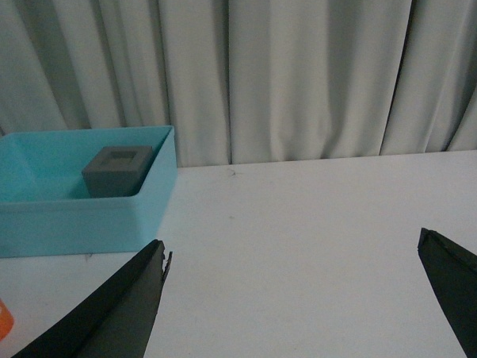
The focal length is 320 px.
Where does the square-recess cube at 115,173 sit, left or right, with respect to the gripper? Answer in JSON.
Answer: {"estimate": "left"}
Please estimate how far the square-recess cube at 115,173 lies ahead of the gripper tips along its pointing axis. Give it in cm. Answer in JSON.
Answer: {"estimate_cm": 34.6}
